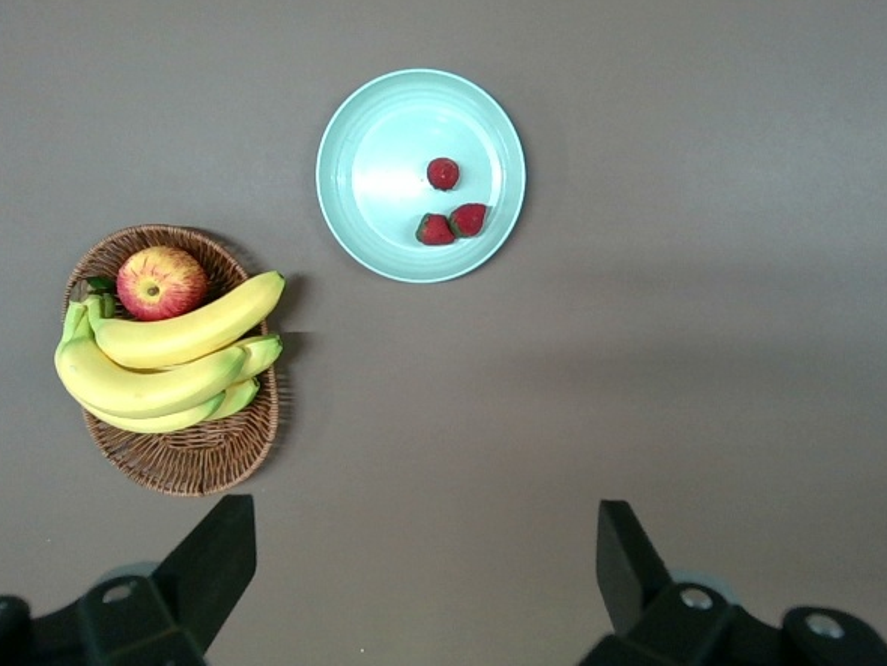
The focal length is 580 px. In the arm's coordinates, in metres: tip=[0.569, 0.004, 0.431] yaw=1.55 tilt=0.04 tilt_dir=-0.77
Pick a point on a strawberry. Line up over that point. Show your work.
Strawberry: at (444, 173)
Where the gripper would land: (467, 322)
Error right in the image ≈ -0.018 m
Error up in the image ≈ 0.145 m
Image right, in the arm's axes = (cos(yaw), sin(yaw)) = (cos(1.55), sin(1.55)) = (0.021, 1.000)
Image up, in the arm's axes = (-sin(yaw), cos(yaw)) = (-1.000, 0.021)
Move = error right · image right + error up · image up = -0.018 · (0.021, 1.000) + 0.145 · (-1.000, 0.021) = (-0.145, -0.015) m
Target = tip + move = (0.569, 0.004) + (-0.145, -0.015) = (0.424, -0.011) m
Distance to move = √((-0.145)² + (-0.015)²) = 0.146 m
Lined up before the move (within 0.02 m)? 0.146 ≥ 0.02, so no
